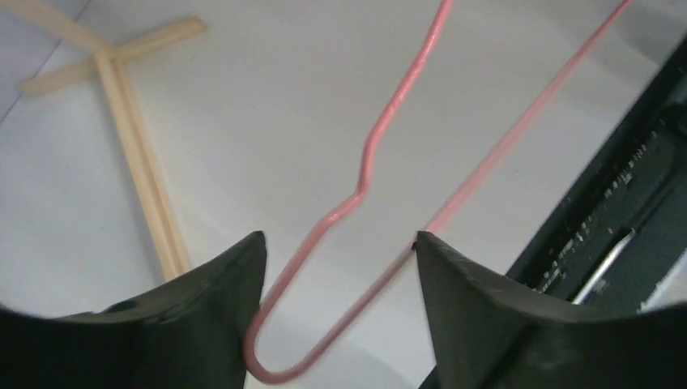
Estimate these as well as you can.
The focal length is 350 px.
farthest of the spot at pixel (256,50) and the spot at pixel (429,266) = spot at pixel (256,50)
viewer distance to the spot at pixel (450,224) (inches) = 18.3
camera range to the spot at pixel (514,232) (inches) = 18.2
